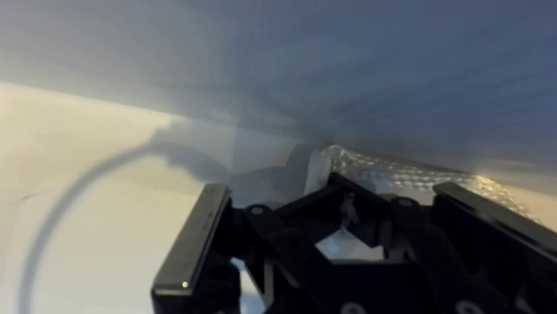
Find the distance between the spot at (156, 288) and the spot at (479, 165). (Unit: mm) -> 142 millimetres
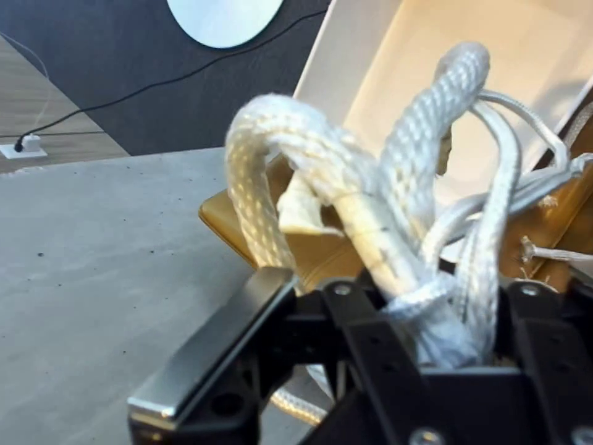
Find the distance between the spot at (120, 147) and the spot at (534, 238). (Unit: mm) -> 1874 millimetres
